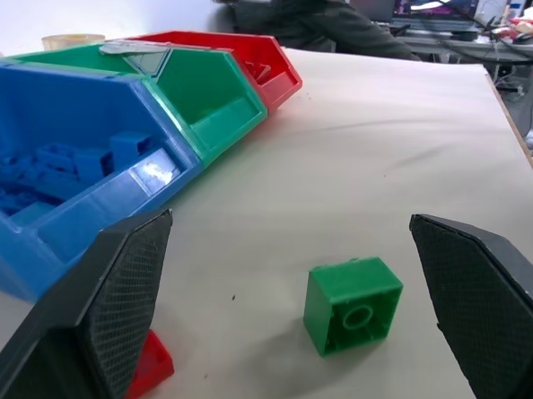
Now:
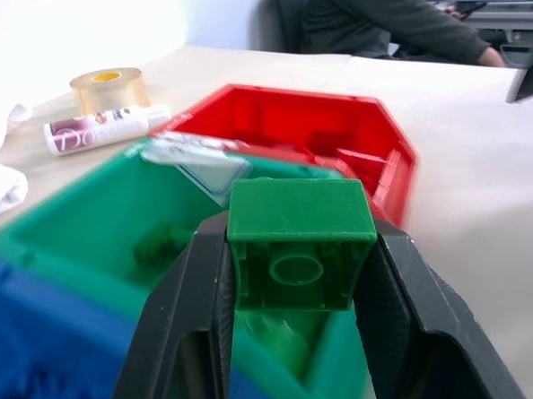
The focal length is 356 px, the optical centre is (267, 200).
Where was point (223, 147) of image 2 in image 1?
[158, 45]
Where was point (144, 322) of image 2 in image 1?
on the gripper
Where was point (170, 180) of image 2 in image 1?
[120, 66]
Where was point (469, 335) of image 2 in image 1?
on the gripper
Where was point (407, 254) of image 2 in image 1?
on the gripper
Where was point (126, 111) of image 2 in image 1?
hidden
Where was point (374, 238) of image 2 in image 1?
on the gripper
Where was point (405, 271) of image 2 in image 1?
on the gripper
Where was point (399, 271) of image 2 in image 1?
on the gripper
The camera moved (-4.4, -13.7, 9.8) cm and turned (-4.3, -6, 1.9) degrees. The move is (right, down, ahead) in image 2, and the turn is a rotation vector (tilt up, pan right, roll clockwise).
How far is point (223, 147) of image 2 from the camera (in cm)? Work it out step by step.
Same point in image 1: (158, 45)
Lens distortion: small
Without the rotation = (158, 45) rotated by (4.3, 6, -1.9) degrees = (189, 20)
Disparity in y = 20 - 147 = -127 px
Pixels from centre = 20 - 200 = -180 px
Depth = (focal length × move down - pixels from centre × move ahead) / disparity = (356 × (-13.7) - (-180) × 9.8) / (-127) = (-4877.2 - (-1764)) / (-127) = -3113.2 / (-127) = 24.5 cm
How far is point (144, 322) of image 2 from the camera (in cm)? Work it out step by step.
Same point in image 1: it moves with the camera, so can't triangulate
Depth ≈ 5.8 cm
